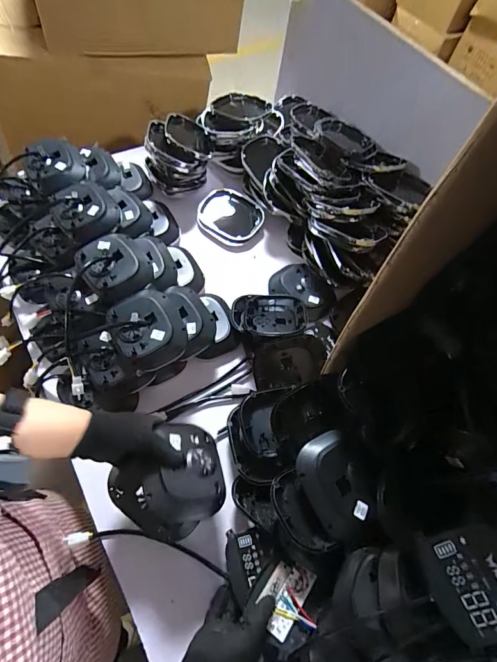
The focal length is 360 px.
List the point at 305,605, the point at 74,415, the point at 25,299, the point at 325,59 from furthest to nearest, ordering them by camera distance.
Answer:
1. the point at 325,59
2. the point at 25,299
3. the point at 305,605
4. the point at 74,415

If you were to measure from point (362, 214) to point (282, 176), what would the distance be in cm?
19.4

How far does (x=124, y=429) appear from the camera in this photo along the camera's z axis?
0.436 m

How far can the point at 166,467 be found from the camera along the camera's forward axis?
0.444 m

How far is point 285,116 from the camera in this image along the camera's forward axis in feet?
2.990

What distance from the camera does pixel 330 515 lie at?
0.463 metres

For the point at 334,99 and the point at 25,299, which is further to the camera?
the point at 334,99

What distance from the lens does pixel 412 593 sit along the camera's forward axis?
0.381 meters

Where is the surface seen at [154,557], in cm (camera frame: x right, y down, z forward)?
(-14.6, 34.9, 50.4)

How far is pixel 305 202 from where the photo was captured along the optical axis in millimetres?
771

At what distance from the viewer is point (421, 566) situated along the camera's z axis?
0.395 m

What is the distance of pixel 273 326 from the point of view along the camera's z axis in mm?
668

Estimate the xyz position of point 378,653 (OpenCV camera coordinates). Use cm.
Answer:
(14.6, 36.8, 37.7)

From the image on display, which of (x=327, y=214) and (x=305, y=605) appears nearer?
(x=305, y=605)

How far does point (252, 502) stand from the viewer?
0.530m

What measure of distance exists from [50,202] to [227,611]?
30.16 inches

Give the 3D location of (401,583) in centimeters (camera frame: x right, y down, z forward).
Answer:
(17.6, 29.4, 39.5)

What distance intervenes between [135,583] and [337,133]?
98.3 centimetres

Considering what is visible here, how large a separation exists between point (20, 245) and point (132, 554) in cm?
61.8

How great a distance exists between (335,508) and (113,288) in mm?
493

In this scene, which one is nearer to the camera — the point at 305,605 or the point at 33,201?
the point at 305,605

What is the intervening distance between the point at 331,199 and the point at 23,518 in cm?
72.9

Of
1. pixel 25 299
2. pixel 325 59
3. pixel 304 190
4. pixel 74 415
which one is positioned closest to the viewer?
pixel 74 415
